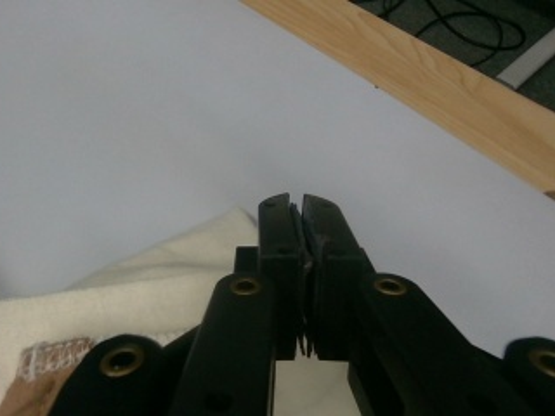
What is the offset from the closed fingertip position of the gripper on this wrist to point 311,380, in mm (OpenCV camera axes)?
(12, 73, 61)

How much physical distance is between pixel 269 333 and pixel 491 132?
28.7 cm

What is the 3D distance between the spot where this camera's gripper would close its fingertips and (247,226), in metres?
0.101

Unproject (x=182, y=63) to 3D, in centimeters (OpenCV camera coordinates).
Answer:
(-7.1, -10.9, 27.9)

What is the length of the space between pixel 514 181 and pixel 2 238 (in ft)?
0.992

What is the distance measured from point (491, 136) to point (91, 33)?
32.0 centimetres

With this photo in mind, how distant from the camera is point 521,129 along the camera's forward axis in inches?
11.39

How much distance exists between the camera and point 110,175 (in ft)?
0.738

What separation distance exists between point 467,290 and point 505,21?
1576 millimetres

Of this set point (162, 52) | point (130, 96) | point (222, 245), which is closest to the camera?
point (222, 245)

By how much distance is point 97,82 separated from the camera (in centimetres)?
26.6

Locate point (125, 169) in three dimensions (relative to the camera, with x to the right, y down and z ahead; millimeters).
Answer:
(-94, -24, 228)

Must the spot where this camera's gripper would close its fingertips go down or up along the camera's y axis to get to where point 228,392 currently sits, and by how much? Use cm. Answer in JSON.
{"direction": "down", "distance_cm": 1.9}

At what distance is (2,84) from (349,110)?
0.819 ft

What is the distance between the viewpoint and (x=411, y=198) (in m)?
0.225

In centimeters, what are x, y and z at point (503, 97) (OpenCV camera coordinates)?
(17.8, -8.7, 30.6)

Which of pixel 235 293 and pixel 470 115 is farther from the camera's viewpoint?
pixel 470 115

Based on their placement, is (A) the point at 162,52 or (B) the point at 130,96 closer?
(B) the point at 130,96

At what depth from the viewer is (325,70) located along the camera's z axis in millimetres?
281

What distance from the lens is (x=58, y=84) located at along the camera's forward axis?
10.38 inches

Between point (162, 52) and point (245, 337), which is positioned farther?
point (162, 52)

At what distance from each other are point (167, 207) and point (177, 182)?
1.7cm

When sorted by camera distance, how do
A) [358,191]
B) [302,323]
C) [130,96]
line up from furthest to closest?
[130,96]
[358,191]
[302,323]

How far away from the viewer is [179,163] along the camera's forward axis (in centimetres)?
23.2

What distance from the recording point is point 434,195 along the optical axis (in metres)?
0.227

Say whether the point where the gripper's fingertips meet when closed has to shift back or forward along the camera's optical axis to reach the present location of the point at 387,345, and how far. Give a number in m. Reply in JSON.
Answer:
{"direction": "back", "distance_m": 0.051}

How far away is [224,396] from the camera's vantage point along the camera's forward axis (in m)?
0.050
